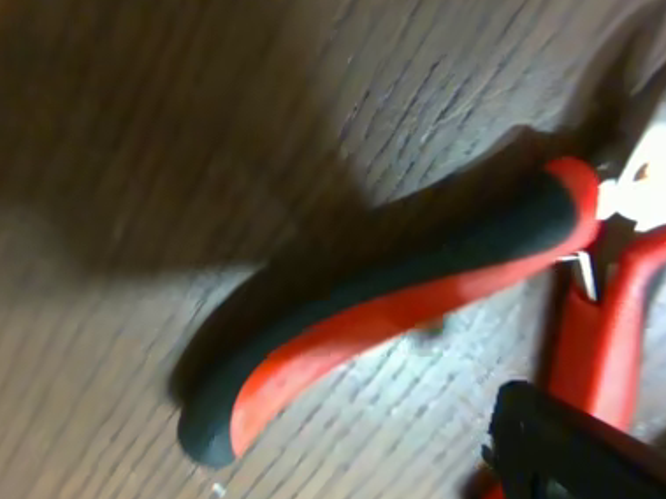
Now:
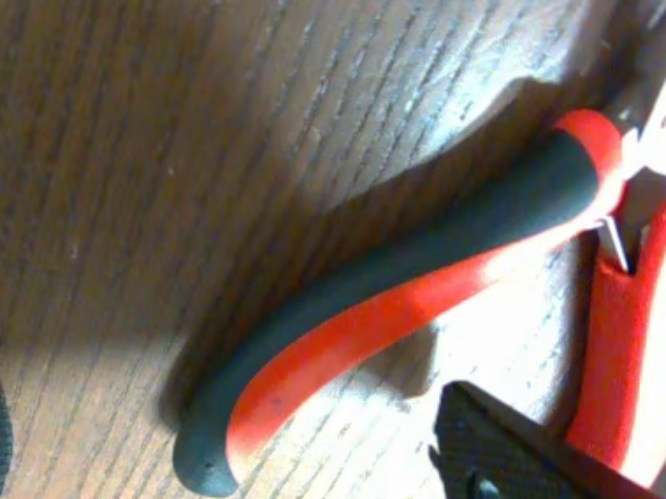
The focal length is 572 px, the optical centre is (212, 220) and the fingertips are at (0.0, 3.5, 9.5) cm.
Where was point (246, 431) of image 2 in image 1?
[250, 408]
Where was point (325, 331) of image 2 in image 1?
[332, 324]
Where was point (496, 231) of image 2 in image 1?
[489, 250]
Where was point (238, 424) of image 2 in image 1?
[242, 403]
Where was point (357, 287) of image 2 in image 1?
[364, 288]
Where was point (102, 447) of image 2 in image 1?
[110, 416]
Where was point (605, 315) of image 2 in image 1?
[571, 340]
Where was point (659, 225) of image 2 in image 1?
[625, 263]
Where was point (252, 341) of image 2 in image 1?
[261, 332]
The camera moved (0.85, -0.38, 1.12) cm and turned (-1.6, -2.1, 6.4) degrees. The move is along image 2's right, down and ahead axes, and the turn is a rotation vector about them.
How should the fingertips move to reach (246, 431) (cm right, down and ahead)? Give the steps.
Match in image 1: (250, 408)
Lens distortion: small
With the camera's turn undone = (250, 408) rotated by (1.6, 2.1, -6.4) degrees = (290, 385)
Disparity in y = 385 - 431 = -46 px
Pixels from centre = 385 - 220 = 165 px
Depth = (focal length * move down - pixels from centre * move ahead) / disparity = (572 * (-0.38) - 165 * 1.12) / (-46) = (-217.36 - 184.8) / (-46) = -402.16 / (-46) = 8.7 cm
Right of the camera = (x - centre x) * depth / focal length = (246 - 212) * 8.7 / 572 = 0.5 cm
Down from the camera = (y - centre y) * depth / focal length = (431 - 220) * 8.7 / 572 = 3.2 cm
From the fingertips = (right, down, depth) - fingertips = (0.5, 3.2, 8.7) - (0.0, 3.5, 9.5) = (0.5, -0.3, -0.8) cm
Between the fingers? yes
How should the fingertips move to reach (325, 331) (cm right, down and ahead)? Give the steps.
Match in image 1: (332, 324)
Lens distortion: small
With the camera's turn undone = (332, 324) rotated by (1.6, 2.1, -6.4) degrees = (363, 293)
Disparity in x = 363 - 325 = 38 px
Pixels from centre = 363 - 212 = 151 px
Depth = (focal length * move right - pixels from centre * move ahead) / disparity = (572 * 0.85 - 151 * 1.12) / 38 = (486.2 - 169.12) / 38 = 317.08 / 38 = 8.3 cm
Right of the camera = (x - centre x) * depth / focal length = (325 - 212) * 8.3 / 572 = 1.6 cm
Down from the camera = (y - centre y) * depth / focal length = (331 - 220) * 8.3 / 572 = 1.6 cm
From the fingertips = (right, down, depth) - fingertips = (1.6, 1.6, 8.3) - (0.0, 3.5, 9.5) = (1.6, -1.9, -1.2) cm
Between the fingers? no
